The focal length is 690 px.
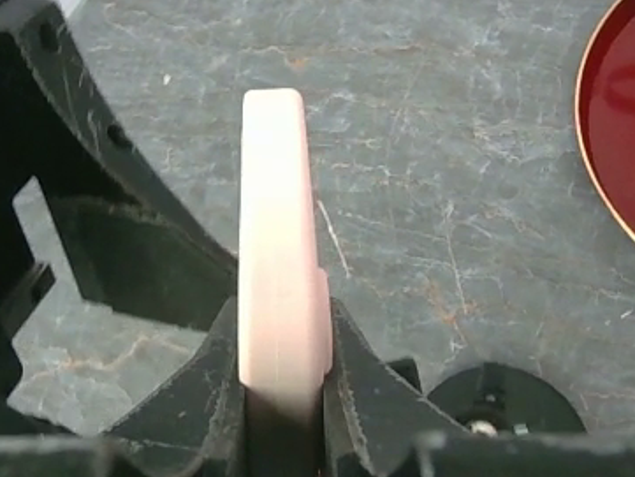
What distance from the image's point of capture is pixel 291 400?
0.095 metres

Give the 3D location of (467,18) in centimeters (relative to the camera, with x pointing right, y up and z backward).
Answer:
(12.3, 18.2, -56.5)

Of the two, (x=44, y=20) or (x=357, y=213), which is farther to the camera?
(x=357, y=213)

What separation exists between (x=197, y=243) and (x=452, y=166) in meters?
0.363

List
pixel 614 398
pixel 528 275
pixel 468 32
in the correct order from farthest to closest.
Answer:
pixel 468 32
pixel 528 275
pixel 614 398

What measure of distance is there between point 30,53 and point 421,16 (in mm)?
462

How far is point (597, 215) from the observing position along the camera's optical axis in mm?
483

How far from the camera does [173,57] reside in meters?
0.634

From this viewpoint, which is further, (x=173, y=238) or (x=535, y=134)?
(x=535, y=134)

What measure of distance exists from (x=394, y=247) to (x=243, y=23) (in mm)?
265

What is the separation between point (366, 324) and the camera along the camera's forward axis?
0.499 meters

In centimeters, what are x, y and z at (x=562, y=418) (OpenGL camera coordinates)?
(15.1, -11.1, -43.1)

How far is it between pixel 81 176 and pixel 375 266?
34.5cm

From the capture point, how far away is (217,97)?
0.605 meters

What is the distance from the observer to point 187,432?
80 millimetres

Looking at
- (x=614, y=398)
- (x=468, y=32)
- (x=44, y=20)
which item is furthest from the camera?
(x=468, y=32)

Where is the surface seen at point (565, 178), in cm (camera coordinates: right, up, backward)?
(17.8, 4.3, -49.8)

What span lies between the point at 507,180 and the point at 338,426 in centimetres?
45.3

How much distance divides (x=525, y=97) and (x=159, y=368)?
350 millimetres

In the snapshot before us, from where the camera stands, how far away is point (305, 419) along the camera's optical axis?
9.7 cm

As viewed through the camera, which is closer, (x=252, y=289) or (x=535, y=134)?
(x=252, y=289)

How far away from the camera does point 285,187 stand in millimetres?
112

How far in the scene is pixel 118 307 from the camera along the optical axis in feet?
0.724
